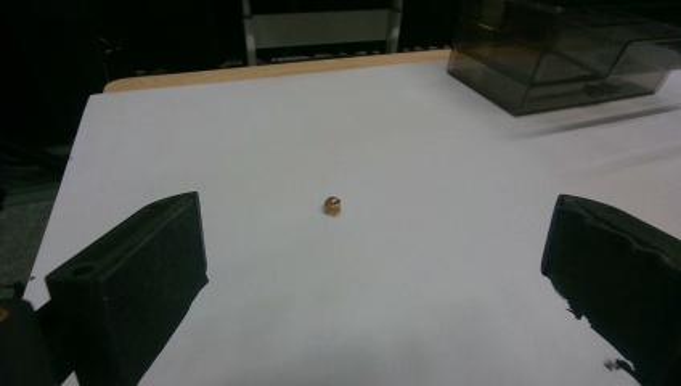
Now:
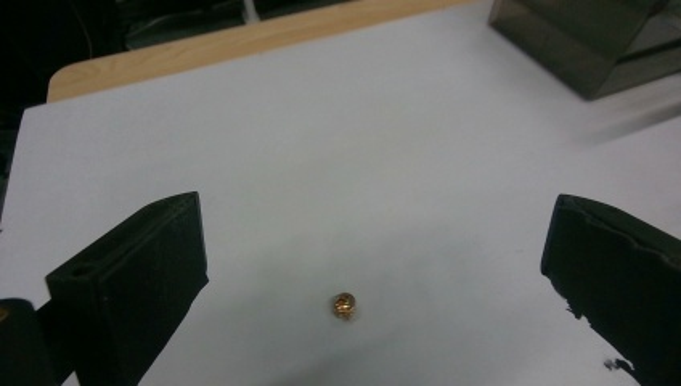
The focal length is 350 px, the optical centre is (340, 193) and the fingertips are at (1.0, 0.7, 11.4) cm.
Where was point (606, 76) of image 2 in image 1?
[525, 96]
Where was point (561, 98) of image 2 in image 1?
[496, 115]
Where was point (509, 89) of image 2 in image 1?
[459, 108]
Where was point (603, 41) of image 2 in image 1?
[519, 72]
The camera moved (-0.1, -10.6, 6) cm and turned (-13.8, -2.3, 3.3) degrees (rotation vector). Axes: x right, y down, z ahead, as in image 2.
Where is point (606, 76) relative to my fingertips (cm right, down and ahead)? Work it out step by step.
Match in image 1: (525, 96)
Lens distortion: small
With the camera's turn undone = (525, 96) rotated by (13.8, 2.3, -3.3) degrees = (556, -20)
Parallax in y = -20 - 76 = -96 px
Pixels from centre = -20 - 193 = -213 px
Depth = (focal length * move down - pixels from centre * move ahead) / parallax = (350 * (-10.6) - (-213) * 6) / (-96) = (-3710 - (-1278)) / (-96) = -2432 / (-96) = 25.3 cm
Right of the camera ≈ 19.4 cm
Down from the camera ≈ -8.6 cm
Offset = (right, down, depth) - fingertips = (19.4, -8.6, 25.3) - (1.0, 0.7, 11.4) = (18.4, -9.3, 13.9) cm
Between the fingers? no
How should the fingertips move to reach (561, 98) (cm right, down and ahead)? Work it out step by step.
Match in image 1: (496, 115)
Lens distortion: small
With the camera's turn undone = (496, 115) rotated by (13.8, 2.3, -3.3) degrees = (521, 6)
Parallax in y = 6 - 98 = -92 px
Pixels from centre = 6 - 193 = -187 px
Depth = (focal length * move down - pixels from centre * move ahead) / parallax = (350 * (-10.6) - (-187) * 6) / (-92) = (-3710 - (-1122)) / (-92) = -2588 / (-92) = 28.1 cm
Right of the camera ≈ 17.9 cm
Down from the camera ≈ -7.7 cm
Offset = (right, down, depth) - fingertips = (17.9, -7.7, 28.1) - (1.0, 0.7, 11.4) = (16.9, -8.4, 16.7) cm
Between the fingers? no
